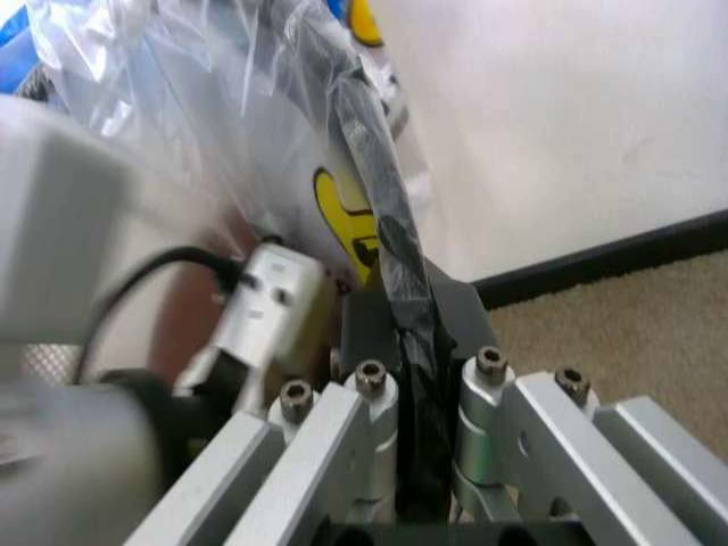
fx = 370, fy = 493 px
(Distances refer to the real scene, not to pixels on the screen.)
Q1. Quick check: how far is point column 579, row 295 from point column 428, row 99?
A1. 32.1 centimeters

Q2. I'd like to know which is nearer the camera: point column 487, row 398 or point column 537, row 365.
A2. point column 487, row 398

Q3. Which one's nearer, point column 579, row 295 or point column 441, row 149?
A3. point column 441, row 149

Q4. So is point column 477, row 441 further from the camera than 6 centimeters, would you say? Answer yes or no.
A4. yes

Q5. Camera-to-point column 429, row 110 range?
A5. 40.6 centimeters

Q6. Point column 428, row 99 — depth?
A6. 39.8 centimeters

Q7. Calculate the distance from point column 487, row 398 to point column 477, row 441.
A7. 1.0 centimeters

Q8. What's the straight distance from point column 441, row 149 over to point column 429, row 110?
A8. 4.1 centimeters

